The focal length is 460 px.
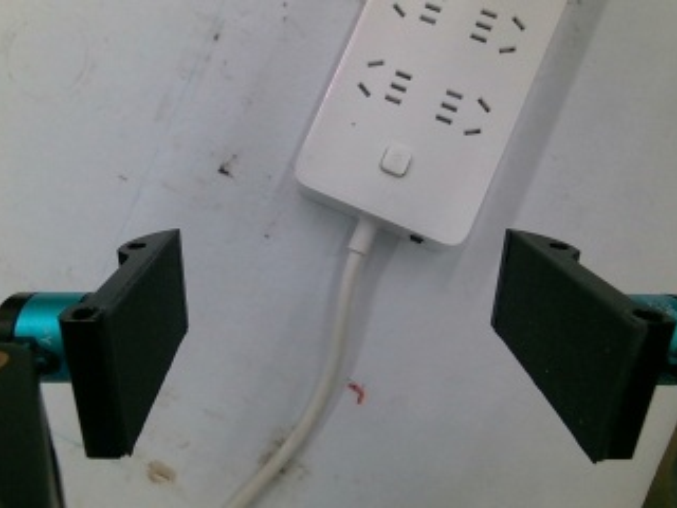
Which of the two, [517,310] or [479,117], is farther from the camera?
[479,117]

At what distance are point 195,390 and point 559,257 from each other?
19.8 cm

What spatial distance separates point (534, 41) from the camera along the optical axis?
22.1 centimetres

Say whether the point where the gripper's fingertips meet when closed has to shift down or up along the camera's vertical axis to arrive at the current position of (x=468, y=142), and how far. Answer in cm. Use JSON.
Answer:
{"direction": "up", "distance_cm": 5.9}

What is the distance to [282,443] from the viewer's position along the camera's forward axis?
234mm

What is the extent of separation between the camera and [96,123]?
0.817 feet

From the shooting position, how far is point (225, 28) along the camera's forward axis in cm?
25.4

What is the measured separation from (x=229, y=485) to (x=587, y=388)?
0.667 ft

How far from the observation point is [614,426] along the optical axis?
80 millimetres

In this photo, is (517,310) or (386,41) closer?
(517,310)

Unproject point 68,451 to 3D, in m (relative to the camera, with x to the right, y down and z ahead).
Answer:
(-0.146, 0.107, 0.235)

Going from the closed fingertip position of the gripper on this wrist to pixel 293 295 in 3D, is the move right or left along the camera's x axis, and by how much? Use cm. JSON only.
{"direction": "left", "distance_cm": 2.4}

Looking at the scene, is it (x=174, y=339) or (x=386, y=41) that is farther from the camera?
(x=386, y=41)

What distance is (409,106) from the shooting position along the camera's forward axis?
218mm

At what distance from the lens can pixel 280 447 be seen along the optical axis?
23.2 cm

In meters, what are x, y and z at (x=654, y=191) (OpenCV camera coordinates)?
(0.158, -0.031, 0.244)

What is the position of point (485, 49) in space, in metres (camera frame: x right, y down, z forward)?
(0.068, -0.096, 0.221)

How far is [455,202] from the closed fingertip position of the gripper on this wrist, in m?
0.117

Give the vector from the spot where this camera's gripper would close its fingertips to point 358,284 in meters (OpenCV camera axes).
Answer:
(0.010, 0.008, 0.126)

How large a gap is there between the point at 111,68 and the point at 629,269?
0.297 m

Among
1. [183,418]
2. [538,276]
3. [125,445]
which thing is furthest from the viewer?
[183,418]

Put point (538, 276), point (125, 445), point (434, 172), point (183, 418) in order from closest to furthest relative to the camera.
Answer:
1. point (125, 445)
2. point (538, 276)
3. point (434, 172)
4. point (183, 418)

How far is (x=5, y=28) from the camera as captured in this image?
25.5cm

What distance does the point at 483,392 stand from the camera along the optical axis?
236 mm

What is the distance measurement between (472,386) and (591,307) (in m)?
0.164

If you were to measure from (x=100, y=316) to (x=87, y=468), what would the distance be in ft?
0.715

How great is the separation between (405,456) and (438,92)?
0.178m
